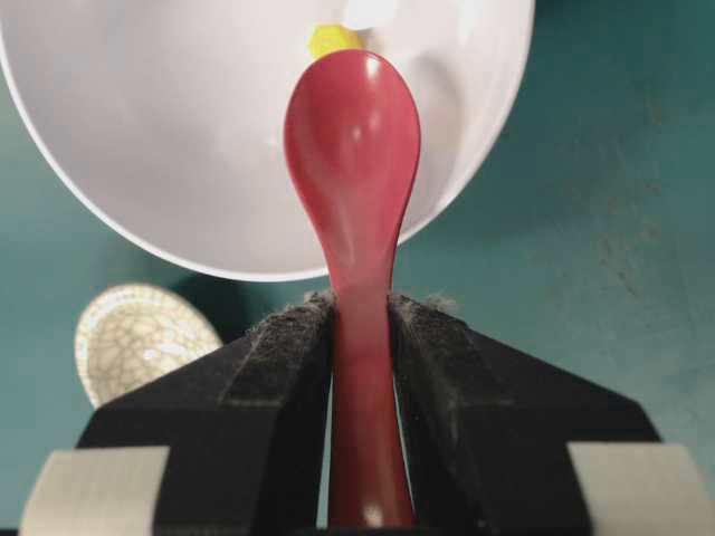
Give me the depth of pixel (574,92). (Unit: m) 0.234 m
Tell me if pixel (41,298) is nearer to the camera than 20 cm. no
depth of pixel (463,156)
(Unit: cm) 19.4 cm
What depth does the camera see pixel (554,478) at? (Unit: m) 0.075 m
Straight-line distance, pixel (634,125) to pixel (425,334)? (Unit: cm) 15.3 cm
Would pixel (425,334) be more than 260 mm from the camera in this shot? no
